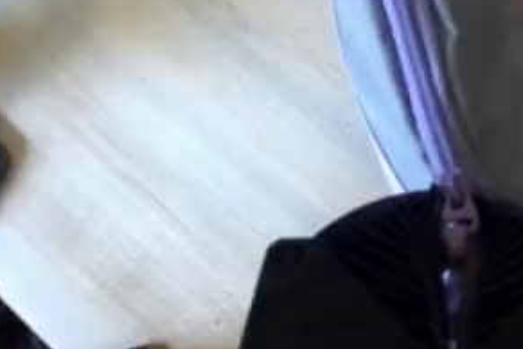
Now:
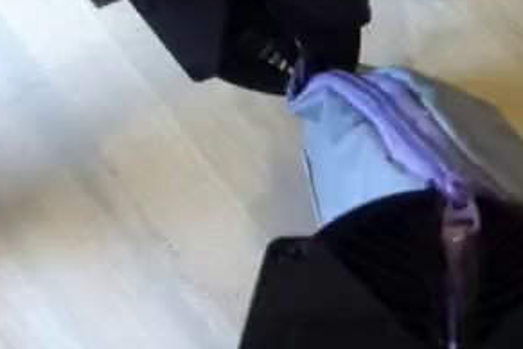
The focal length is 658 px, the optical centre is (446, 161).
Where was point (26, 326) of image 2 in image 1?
[117, 114]
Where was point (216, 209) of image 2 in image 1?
out of view
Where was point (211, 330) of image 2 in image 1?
[287, 72]
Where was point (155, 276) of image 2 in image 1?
[219, 34]
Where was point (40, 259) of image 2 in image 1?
[110, 48]
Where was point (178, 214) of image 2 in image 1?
out of view
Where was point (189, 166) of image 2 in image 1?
out of view
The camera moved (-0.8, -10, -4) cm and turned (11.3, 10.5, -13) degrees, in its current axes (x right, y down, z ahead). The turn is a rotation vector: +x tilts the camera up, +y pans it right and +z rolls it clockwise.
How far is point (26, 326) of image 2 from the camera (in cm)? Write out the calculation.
Same point in image 1: (117, 114)
Lens distortion: small
Corrected for the turn = (117, 114) rotated by (-11.3, -10.5, 13) degrees = (-41, 150)
Parallax in y = 150 - 326 = -176 px
Pixels from centre = 150 - 161 = -11 px
Depth = (focal length * move down - pixels from centre * move ahead) / parallax = (658 * (-10) - (-11) * (-4)) / (-176) = (-6580 - 44) / (-176) = -6624 / (-176) = 37.6 cm
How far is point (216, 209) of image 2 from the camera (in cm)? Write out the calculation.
Same point in image 1: out of view, so can't triangulate
Depth ~ 38.7 cm
